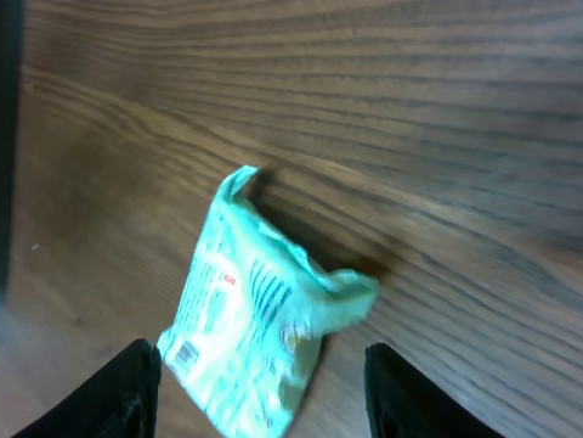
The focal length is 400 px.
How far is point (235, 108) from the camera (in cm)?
18.5
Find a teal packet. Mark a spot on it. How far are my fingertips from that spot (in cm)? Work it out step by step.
Where the fingertips would meet: at (270, 362), depth: about 9.5 cm
Teal packet: at (256, 310), depth: about 14.5 cm
Forward = object depth - fingertip depth = 14.5 - 9.5 = 5.0 cm
Right of the fingertips: about -0.5 cm
Down from the fingertips: about 0.0 cm
Straight-line distance = sqrt(forward^2 + right^2 + down^2) = sqrt(5.0^2 + (-0.5)^2 + 0.0^2) = 5.0 cm
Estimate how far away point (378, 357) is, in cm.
8.6
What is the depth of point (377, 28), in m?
0.14
